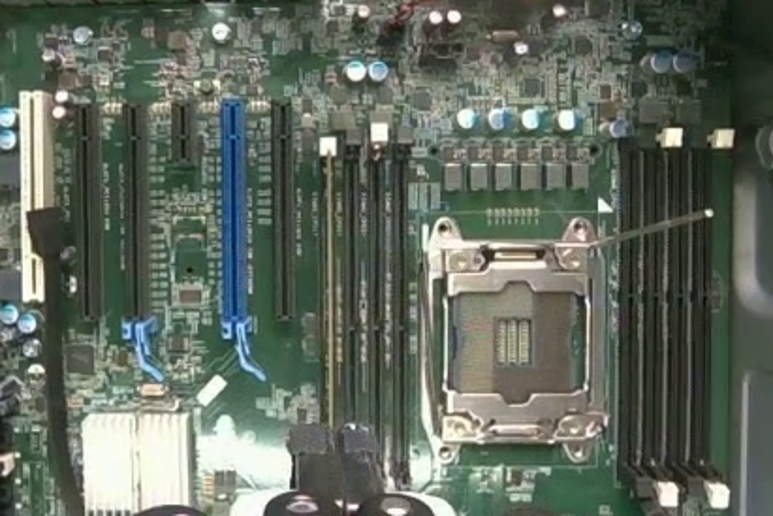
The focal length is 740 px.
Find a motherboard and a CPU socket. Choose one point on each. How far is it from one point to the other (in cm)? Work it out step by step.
Motherboard: at (343, 215), depth ≈ 31.3 cm
CPU socket: at (514, 319), depth ≈ 31.1 cm
Difference across the image ≈ 8.4 cm
Depth difference = 31.3 − 31.1 = 0.2 cm
Straight-line distance = √(difference across the image² + depth difference²) = √(8.4² + 0.2²) = 8.4 cm
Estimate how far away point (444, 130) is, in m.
0.313
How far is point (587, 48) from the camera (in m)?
0.311
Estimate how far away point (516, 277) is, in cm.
30.8
